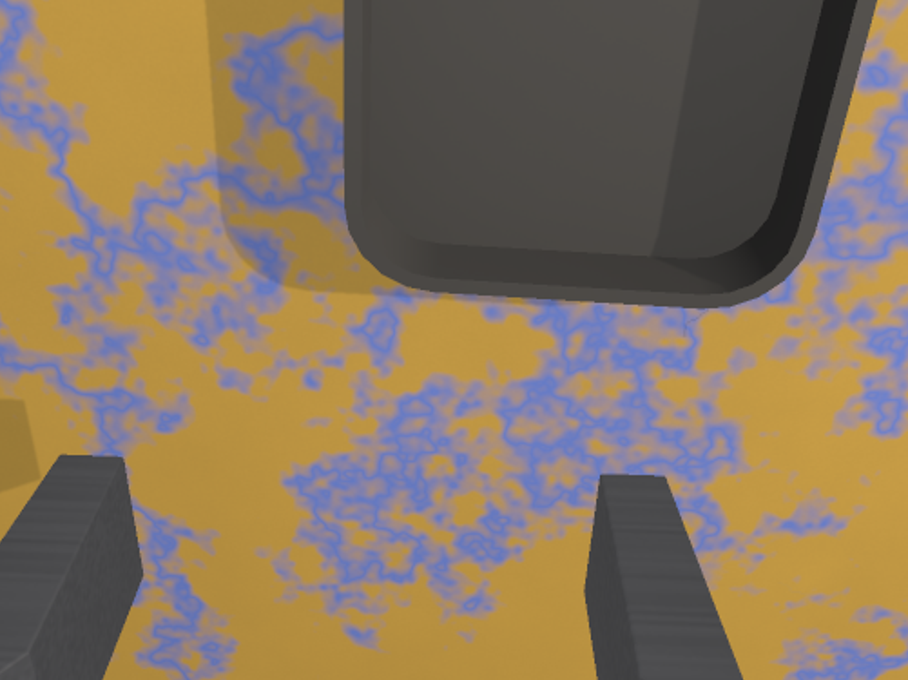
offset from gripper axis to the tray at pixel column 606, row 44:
Right: 4 centimetres / up: 5 centimetres
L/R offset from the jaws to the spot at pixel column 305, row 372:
Left: 2 centimetres
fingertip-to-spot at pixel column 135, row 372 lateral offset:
Left: 6 centimetres
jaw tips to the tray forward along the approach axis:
7 centimetres
